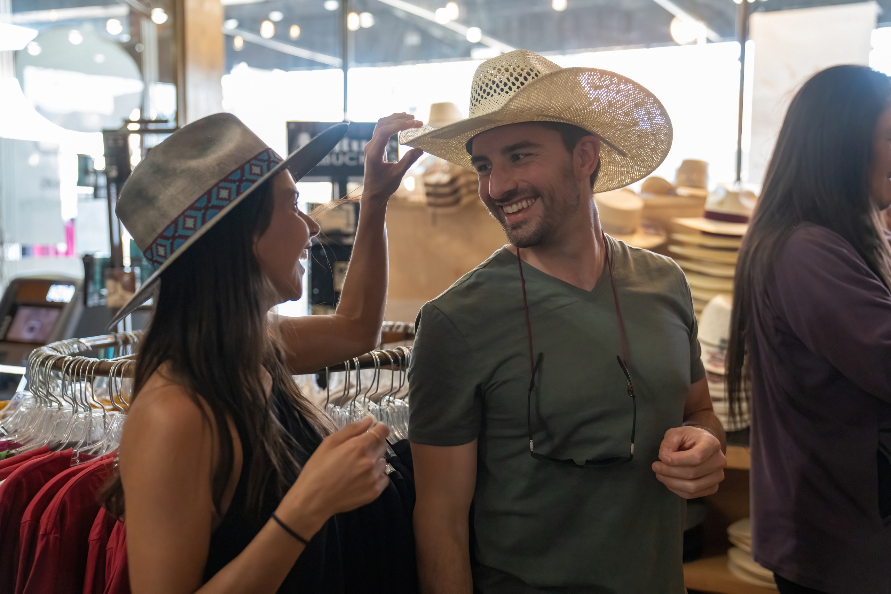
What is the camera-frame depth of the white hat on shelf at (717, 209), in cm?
336.5
